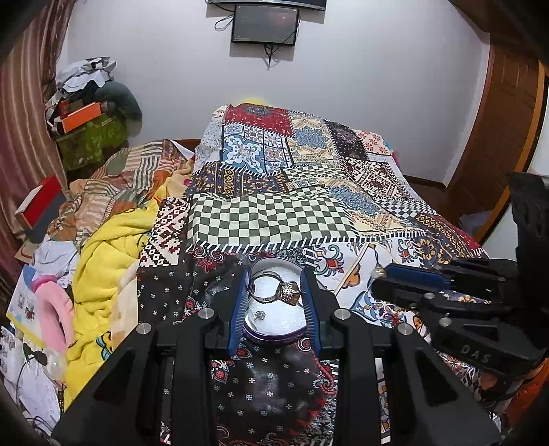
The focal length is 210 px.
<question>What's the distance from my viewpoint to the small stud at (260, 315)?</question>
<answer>It's 20.5 cm away.</answer>
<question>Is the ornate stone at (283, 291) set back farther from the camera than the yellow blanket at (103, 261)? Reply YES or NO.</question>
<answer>NO</answer>
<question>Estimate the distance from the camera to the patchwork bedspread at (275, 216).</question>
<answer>I'd say 32.9 cm.</answer>
